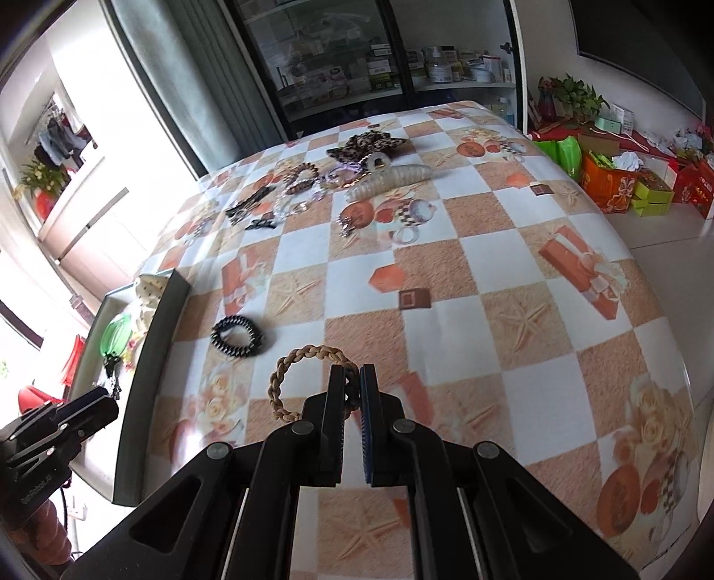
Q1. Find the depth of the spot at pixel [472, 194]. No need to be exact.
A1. ~11 inches.

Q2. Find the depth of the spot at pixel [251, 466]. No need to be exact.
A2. ~3 inches.

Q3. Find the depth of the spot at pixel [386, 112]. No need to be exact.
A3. ~32 inches.

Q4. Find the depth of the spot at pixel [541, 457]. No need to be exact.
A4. ~5 inches.

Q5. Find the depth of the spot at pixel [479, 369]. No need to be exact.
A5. ~7 inches.

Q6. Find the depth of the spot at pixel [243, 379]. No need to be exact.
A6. ~9 inches.

